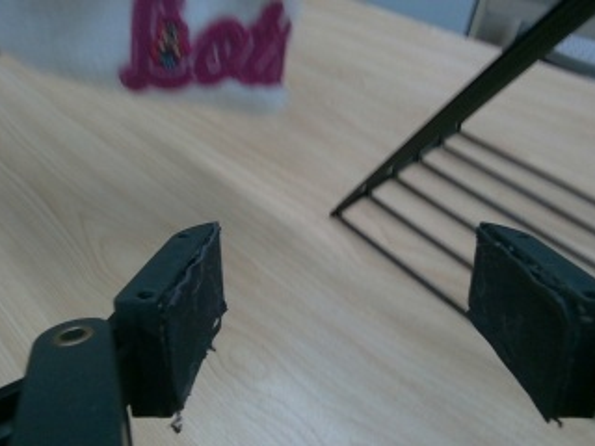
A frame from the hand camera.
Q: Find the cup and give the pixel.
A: not in frame
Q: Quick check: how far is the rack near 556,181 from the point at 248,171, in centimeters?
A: 24.3 centimetres
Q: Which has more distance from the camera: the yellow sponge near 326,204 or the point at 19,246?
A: not in this picture
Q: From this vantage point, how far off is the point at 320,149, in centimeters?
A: 33.5 centimetres
